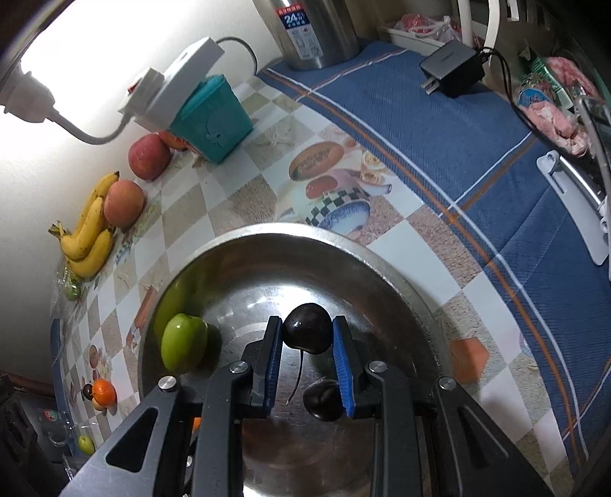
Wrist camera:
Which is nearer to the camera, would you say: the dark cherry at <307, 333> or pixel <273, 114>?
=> The dark cherry at <307, 333>
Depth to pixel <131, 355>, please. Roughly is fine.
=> 8 inches
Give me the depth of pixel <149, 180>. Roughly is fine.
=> 12 inches
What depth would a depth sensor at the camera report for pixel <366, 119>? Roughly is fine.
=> 8 inches
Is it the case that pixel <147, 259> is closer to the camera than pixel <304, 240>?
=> No
